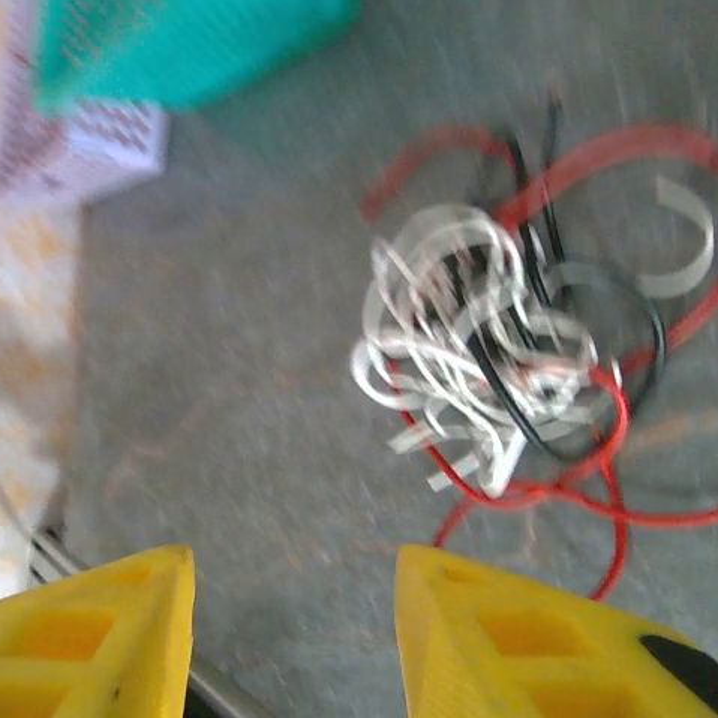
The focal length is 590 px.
Identify whether the teal basket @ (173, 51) is left or right of the gripper in the image.
Answer: Left, as far as I can tell.
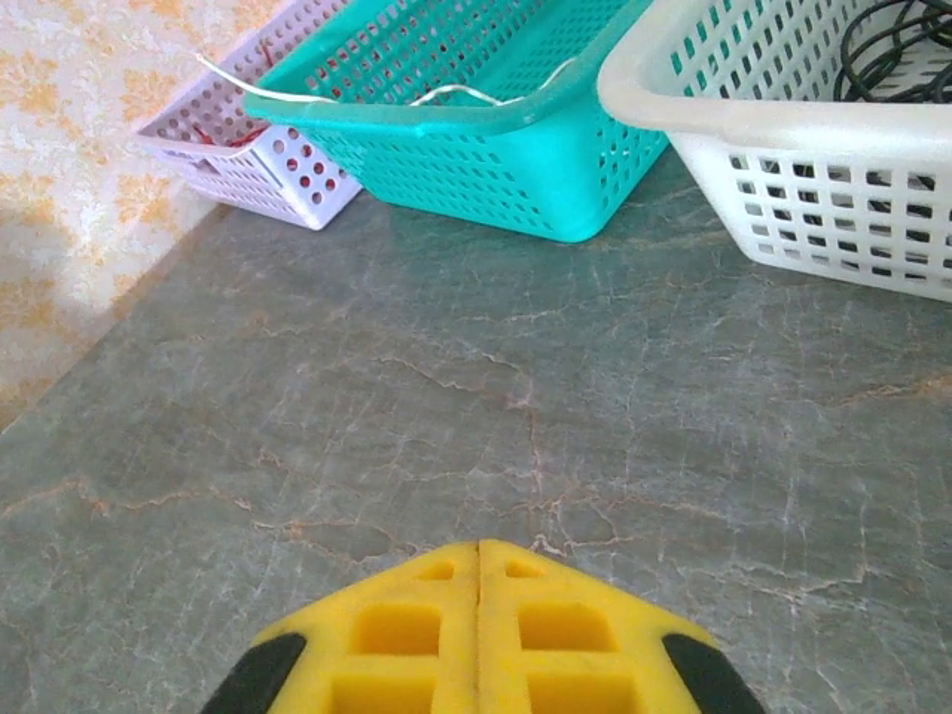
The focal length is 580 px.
Identify whether the teal basket @ (540, 164) is left or right of the gripper in the image.
Answer: Right, as far as I can tell.
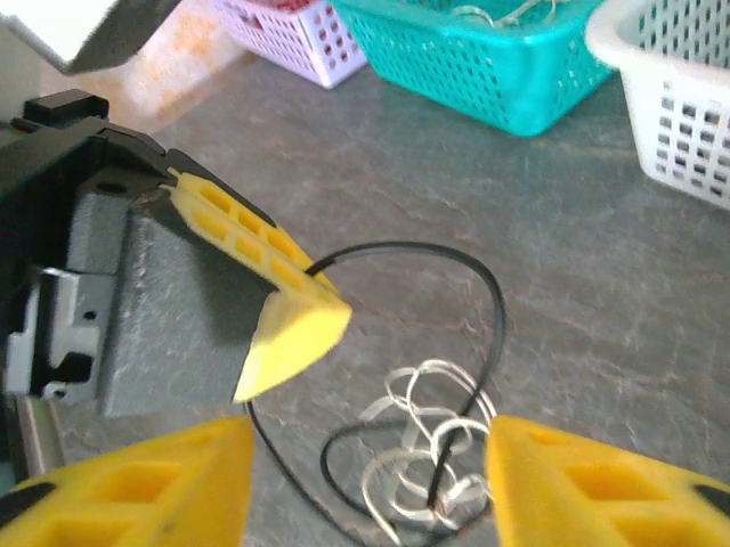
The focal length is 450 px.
Identify whether the teal basket @ (516, 76) is left or right of the gripper in the image.
Answer: Right, as far as I can tell.
